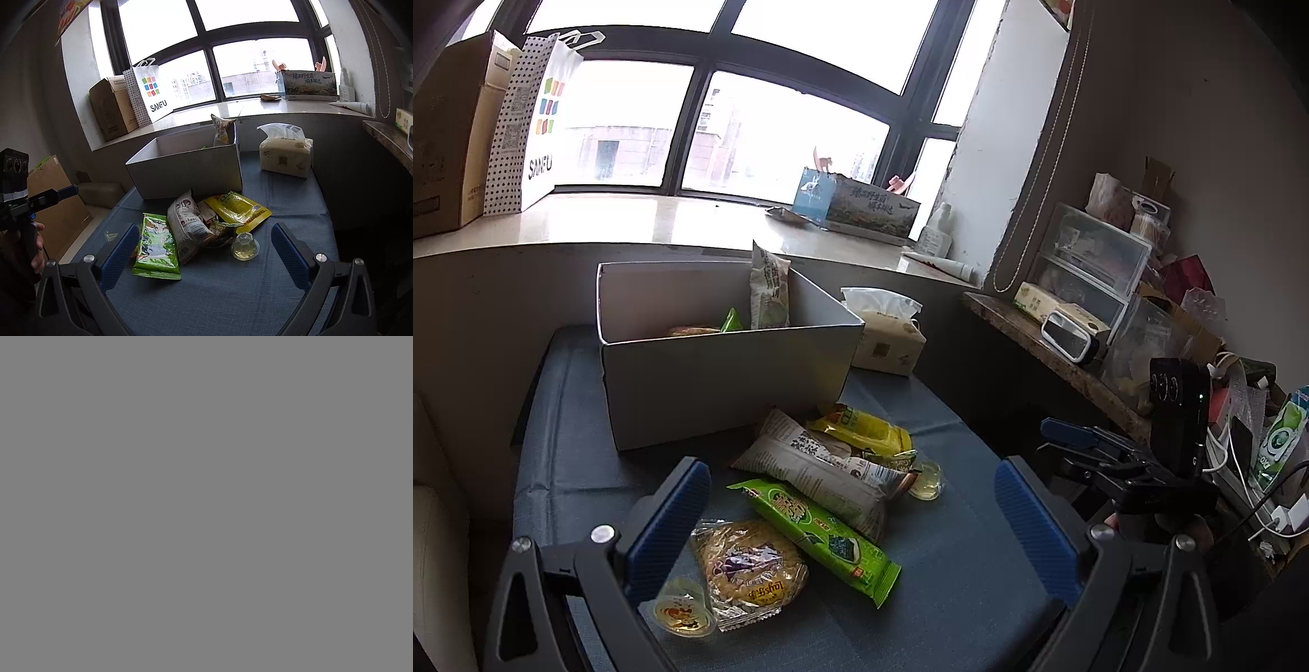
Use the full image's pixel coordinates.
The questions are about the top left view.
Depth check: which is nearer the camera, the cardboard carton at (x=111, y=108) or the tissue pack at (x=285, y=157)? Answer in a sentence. The tissue pack is nearer the lens.
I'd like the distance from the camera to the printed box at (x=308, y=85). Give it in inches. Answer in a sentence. The printed box at (x=308, y=85) sits about 21.4 in away.
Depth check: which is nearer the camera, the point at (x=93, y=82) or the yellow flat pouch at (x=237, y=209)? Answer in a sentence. The yellow flat pouch at (x=237, y=209) is in front.
